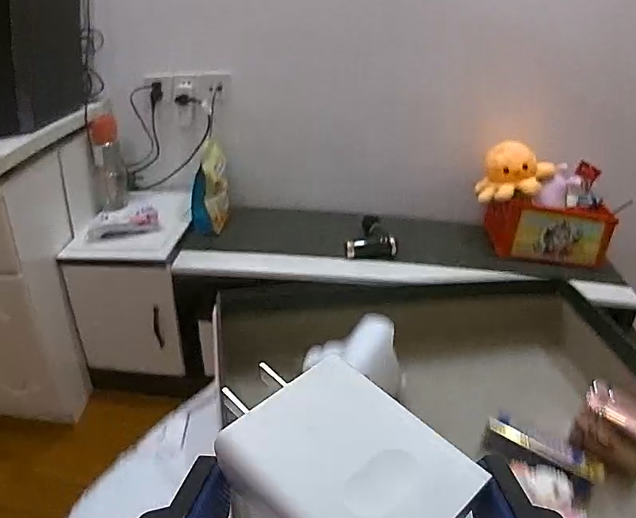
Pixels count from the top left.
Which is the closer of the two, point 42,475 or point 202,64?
point 42,475
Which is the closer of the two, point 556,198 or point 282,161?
point 556,198
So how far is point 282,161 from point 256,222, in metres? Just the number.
0.19
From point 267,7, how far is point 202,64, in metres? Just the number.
0.23
